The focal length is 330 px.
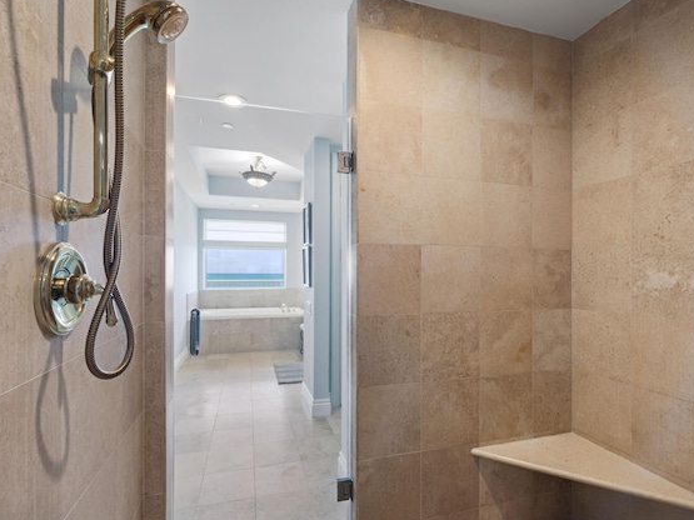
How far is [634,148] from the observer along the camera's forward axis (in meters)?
1.43

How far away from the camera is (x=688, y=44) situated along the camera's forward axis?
1254 mm

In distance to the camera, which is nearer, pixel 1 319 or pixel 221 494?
pixel 1 319

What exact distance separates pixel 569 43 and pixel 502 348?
161 cm

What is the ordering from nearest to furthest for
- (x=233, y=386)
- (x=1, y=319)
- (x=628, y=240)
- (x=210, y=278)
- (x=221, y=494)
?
(x=1, y=319), (x=628, y=240), (x=221, y=494), (x=233, y=386), (x=210, y=278)

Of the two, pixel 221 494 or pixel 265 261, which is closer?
pixel 221 494

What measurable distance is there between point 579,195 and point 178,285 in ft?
15.3

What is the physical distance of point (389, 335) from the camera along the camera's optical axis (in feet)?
4.72

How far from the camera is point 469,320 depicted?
1.54 metres

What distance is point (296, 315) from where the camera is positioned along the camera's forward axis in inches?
226

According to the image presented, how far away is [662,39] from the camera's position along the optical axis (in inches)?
52.6

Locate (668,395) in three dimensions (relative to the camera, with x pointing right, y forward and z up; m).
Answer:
(1.27, 1.30, -0.53)

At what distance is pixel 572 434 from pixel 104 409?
201 centimetres

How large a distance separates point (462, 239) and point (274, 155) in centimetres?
275

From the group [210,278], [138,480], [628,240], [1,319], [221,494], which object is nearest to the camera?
[1,319]

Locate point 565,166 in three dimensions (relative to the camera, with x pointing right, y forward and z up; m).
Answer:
(1.12, 1.70, 0.48)

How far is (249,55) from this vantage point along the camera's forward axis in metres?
1.87

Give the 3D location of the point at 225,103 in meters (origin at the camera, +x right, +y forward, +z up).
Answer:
(-0.82, 2.25, 1.06)

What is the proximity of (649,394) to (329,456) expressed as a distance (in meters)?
2.01

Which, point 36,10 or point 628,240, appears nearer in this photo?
point 36,10

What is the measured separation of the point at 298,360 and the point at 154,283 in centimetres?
403

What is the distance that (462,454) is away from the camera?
152 centimetres

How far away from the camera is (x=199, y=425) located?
2978mm
